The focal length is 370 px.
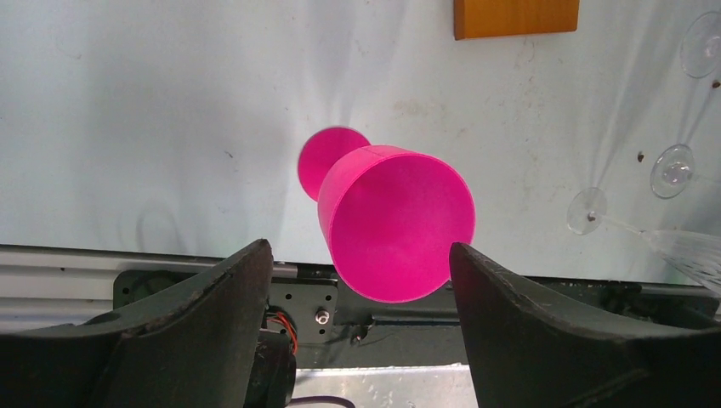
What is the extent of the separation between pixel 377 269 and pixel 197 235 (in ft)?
0.608

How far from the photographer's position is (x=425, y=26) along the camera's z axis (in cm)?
32.3

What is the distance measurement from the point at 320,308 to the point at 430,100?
23.4 cm

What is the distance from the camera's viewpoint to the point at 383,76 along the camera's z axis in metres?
0.327

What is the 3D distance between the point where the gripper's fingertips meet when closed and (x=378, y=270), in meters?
0.078

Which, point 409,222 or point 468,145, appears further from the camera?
point 468,145

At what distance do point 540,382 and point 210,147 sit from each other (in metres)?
0.297

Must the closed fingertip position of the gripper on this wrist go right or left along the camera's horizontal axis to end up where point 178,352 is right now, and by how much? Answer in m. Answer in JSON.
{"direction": "left", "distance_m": 0.036}

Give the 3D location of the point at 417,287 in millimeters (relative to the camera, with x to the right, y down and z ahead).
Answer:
(31, 48, 211)

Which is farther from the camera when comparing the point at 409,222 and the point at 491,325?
the point at 409,222

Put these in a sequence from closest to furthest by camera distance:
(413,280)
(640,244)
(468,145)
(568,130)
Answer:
(413,280) < (468,145) < (568,130) < (640,244)

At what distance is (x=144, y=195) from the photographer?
303 millimetres

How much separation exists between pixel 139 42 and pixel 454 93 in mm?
267

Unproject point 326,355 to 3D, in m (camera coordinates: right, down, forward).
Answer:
(-0.040, 0.164, 0.396)

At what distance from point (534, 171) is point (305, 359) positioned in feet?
1.061

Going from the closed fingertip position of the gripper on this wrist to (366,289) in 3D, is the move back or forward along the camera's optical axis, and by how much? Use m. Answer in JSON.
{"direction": "forward", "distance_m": 0.050}

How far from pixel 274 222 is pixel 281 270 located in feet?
0.166

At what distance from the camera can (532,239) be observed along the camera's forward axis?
1.419 feet

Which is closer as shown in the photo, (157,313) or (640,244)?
(157,313)

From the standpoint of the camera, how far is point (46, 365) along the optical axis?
0.158 ft

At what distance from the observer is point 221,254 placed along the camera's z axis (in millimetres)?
336

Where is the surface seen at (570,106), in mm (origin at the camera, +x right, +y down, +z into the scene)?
(224, -106, 391)

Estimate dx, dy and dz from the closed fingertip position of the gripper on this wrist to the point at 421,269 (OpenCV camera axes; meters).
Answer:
(0.038, 0.022, 0.076)

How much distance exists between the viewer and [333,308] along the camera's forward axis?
0.380 meters

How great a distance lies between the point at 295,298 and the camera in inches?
14.44

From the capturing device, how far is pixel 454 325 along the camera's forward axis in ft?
1.420

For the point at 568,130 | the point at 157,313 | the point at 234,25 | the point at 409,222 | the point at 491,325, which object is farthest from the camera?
the point at 568,130
